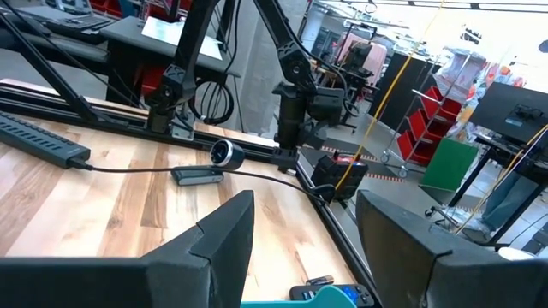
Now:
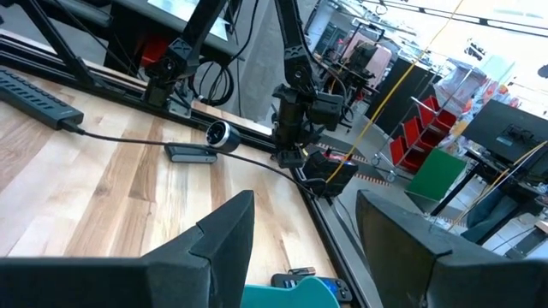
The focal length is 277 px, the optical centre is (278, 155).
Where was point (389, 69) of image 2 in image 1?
[386, 65]
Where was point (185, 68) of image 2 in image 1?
[182, 92]
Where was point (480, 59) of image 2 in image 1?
[478, 43]
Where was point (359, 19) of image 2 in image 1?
[350, 20]
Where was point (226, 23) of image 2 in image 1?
[219, 43]
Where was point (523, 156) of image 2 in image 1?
[536, 136]
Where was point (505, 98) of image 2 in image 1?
[508, 79]
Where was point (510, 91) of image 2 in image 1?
[513, 70]
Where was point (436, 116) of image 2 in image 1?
[440, 106]
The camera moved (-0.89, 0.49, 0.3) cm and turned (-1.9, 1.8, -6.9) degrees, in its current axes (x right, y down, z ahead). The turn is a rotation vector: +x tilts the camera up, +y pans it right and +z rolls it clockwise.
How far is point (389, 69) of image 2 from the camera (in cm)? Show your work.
Same point in image 1: (386, 65)
Lens distortion: small
Corrected for the turn = (386, 65) rotated by (1.9, -1.8, 6.9) degrees = (388, 69)
Disparity in x = 388 - 389 = -1 px, too small to triangulate
Estimated depth ≈ 510.3 cm
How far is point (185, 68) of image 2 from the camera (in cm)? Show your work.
Same point in image 1: (182, 92)
Lens distortion: small
Corrected for the turn = (182, 92) rotated by (1.9, -1.8, 6.9) degrees = (180, 70)
Disparity in x = 180 - 185 = -5 px, too small to triangulate
Estimated depth ≈ 59.9 cm
